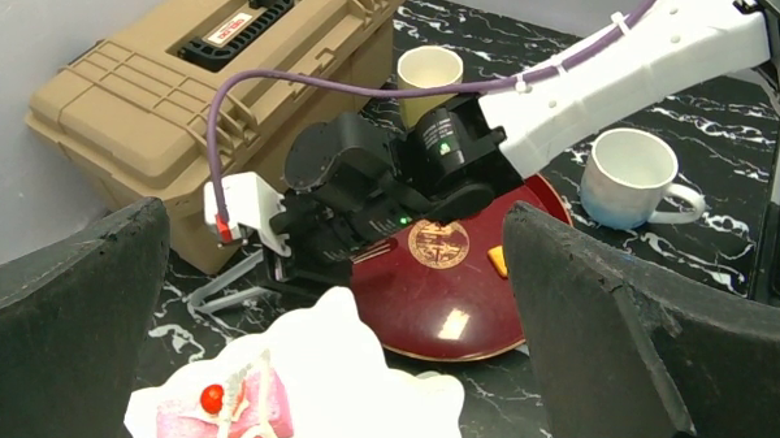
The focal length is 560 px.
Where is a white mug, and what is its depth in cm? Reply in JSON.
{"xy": [629, 174], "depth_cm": 63.3}
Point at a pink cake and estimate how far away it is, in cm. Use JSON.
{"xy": [185, 424], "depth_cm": 30.7}
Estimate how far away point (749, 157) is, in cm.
71.1
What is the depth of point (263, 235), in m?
0.452
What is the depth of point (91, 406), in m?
0.104
